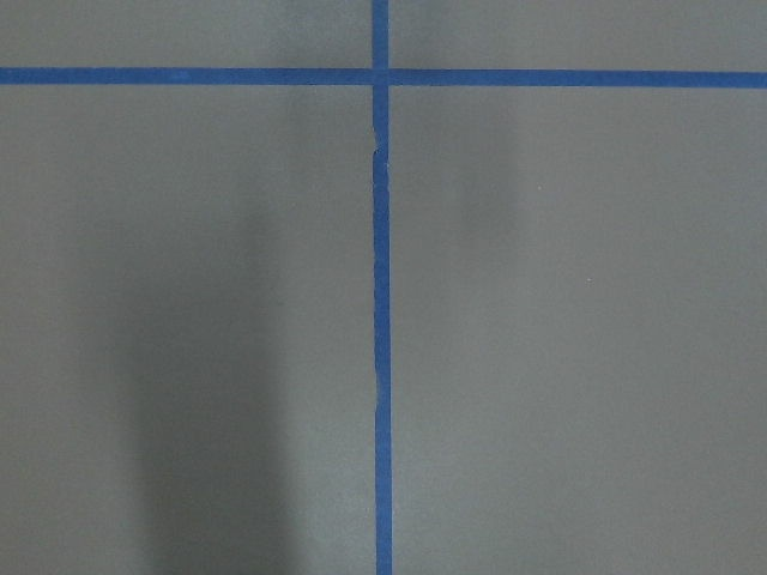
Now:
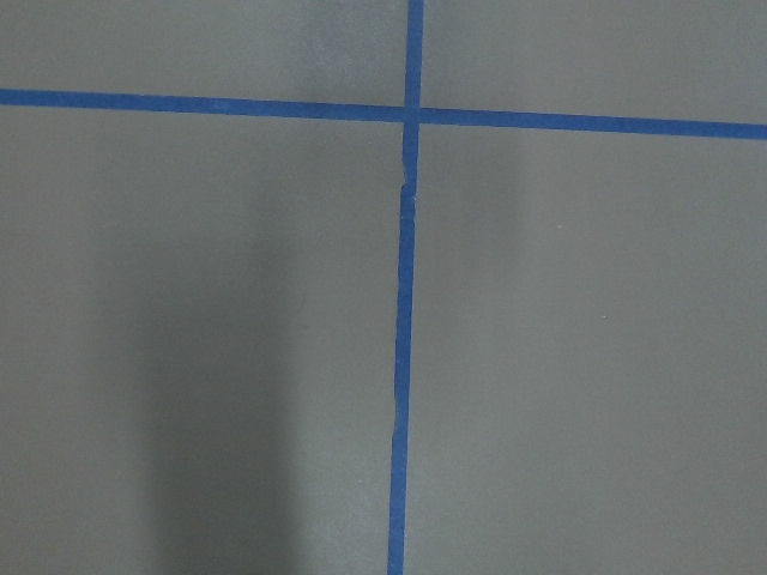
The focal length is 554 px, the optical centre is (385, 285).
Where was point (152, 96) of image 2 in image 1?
[107, 68]
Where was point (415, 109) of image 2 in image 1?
[383, 70]
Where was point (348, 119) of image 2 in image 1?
[313, 84]
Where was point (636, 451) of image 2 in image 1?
[626, 415]
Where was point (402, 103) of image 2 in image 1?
[369, 65]
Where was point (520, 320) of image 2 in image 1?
[502, 287]
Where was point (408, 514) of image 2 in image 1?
[394, 490]
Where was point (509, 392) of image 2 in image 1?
[494, 361]
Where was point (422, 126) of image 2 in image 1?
[392, 88]
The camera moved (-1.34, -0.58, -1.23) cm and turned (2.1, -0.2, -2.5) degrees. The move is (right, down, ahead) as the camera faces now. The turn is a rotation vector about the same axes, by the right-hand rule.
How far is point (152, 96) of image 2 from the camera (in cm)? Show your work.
Match in image 1: (107, 68)
Lens distortion: small
Without the rotation = (107, 68) rotated by (-2.1, 0.2, 2.5) degrees = (122, 80)
Disparity in x = 122 - 152 = -30 px
Pixels from centre = 122 - 385 = -263 px
Depth = (focal length × move right - pixels from centre × move ahead) / disparity = (554 × (-1.34) - (-263) × (-1.23)) / (-30) = (-742.36 - 323.49) / (-30) = -1065.85 / (-30) = 35.5 cm
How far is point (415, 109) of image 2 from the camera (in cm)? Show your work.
Match in image 1: (383, 70)
Lens distortion: small
Without the rotation = (383, 70) rotated by (-2.1, 0.2, 2.5) degrees = (394, 93)
Disparity in x = 394 - 415 = -21 px
Pixels from centre = 394 - 385 = 9 px
Depth = (focal length × move right - pixels from centre × move ahead) / disparity = (554 × (-1.34) - 9 × (-1.23)) / (-21) = (-742.36 - (-11.07)) / (-21) = -731.29 / (-21) = 34.8 cm
